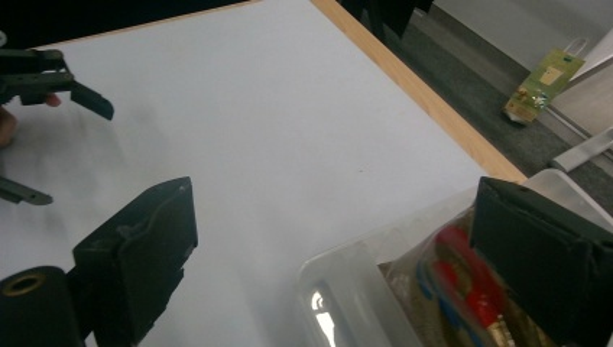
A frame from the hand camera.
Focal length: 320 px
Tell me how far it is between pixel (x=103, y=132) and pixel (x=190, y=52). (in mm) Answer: approximately 160mm
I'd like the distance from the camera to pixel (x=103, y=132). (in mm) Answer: approximately 350mm
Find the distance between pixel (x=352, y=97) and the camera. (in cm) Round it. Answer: approximately 41cm
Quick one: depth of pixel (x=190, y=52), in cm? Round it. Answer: approximately 43cm
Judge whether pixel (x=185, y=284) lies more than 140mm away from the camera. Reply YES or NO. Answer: YES
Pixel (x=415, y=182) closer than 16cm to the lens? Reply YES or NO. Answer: NO
